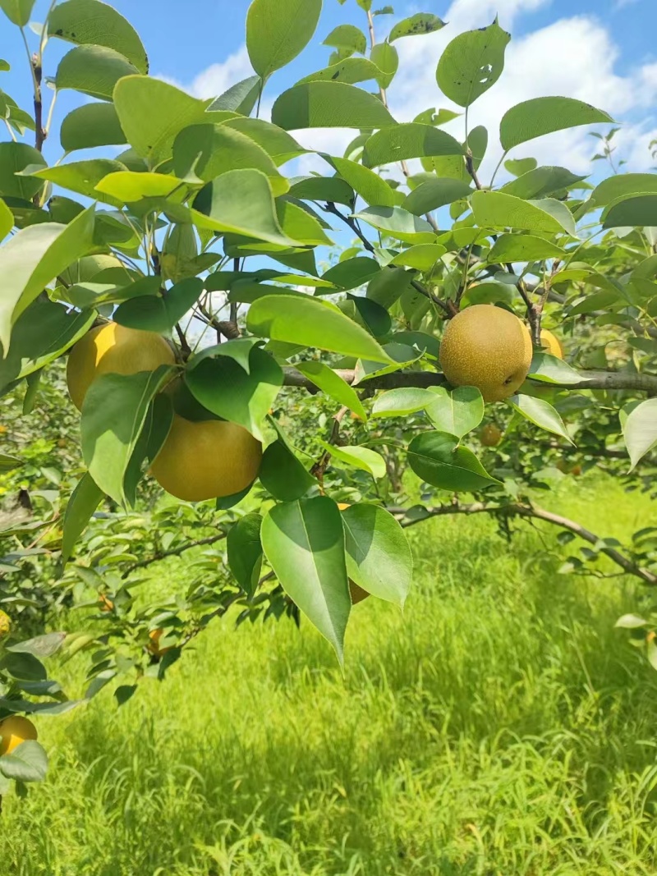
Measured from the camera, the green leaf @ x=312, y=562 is 58.9 centimetres away.
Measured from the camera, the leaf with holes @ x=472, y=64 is 80.8 centimetres away.
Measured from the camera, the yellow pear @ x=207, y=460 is 63.8 centimetres away.
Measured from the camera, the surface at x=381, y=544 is 63.9 centimetres away.
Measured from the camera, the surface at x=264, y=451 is 66.9 centimetres away.
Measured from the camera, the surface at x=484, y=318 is 78.5 centimetres away.
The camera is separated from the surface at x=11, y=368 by 59.6 centimetres.
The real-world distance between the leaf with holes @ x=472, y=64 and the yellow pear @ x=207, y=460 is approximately 47.2 centimetres.
